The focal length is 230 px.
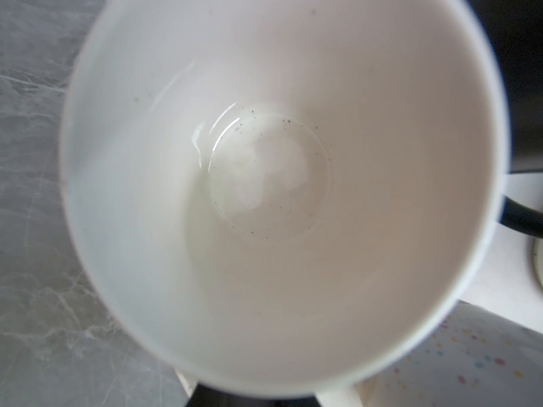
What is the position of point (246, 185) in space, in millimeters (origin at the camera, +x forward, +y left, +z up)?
(119, 13, 9)

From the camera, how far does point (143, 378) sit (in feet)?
0.428

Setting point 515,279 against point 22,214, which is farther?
point 515,279

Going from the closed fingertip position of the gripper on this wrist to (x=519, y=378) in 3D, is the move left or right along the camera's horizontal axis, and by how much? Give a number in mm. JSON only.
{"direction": "right", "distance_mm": 91}

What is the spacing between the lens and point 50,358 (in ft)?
0.395

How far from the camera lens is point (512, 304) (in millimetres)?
175

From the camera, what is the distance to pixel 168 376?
13.3 centimetres

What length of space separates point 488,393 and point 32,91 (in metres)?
0.239

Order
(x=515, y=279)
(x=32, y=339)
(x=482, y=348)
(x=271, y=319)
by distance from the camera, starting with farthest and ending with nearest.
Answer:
(x=515, y=279) > (x=32, y=339) > (x=482, y=348) > (x=271, y=319)

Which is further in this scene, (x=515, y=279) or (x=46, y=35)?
(x=515, y=279)

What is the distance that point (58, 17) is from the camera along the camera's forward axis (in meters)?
0.116

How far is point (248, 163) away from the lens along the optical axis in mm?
119

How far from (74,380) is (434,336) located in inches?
7.52

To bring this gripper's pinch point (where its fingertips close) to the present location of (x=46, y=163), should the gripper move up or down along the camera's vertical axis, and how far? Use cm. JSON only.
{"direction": "up", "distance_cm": 6.9}

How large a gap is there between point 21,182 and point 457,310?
23.9 cm

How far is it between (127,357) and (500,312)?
9.73 inches

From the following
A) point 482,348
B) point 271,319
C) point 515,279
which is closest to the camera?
point 271,319

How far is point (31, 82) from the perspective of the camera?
4.49 inches

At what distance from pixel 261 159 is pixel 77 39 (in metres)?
0.122

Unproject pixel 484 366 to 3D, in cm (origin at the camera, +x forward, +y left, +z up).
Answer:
(9.2, -7.9, -5.7)

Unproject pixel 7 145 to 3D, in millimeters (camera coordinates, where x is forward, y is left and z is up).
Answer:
(113, 144, 30)

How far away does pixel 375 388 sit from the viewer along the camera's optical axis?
12.3 centimetres

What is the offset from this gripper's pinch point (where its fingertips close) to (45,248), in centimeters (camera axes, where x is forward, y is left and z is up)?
(2.3, 11.9, 2.5)

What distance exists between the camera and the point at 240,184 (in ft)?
0.390

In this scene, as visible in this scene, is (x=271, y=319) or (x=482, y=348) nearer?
(x=271, y=319)

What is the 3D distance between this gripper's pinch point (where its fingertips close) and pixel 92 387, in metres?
0.112
